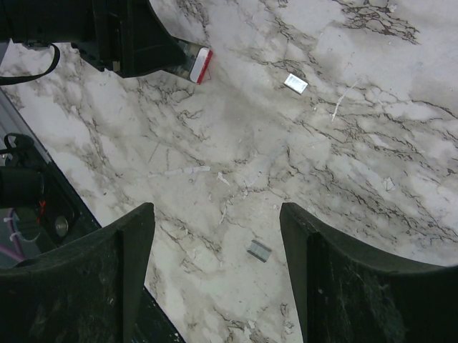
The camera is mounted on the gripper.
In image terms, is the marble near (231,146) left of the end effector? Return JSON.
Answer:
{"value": false}
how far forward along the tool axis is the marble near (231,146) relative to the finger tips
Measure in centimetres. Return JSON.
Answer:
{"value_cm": 13.1}
